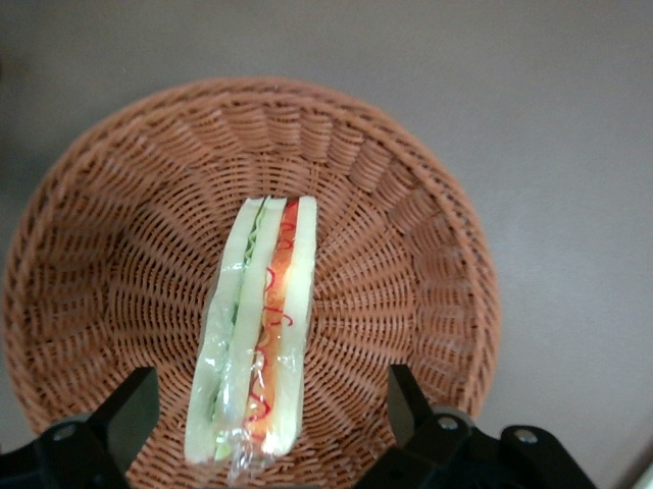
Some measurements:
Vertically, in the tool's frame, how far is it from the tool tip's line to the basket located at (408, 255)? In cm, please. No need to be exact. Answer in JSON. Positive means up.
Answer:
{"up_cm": 3}
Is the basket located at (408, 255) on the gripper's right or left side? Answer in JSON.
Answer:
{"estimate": "right"}
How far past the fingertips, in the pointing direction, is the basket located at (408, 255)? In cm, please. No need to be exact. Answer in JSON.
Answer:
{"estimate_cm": 11}
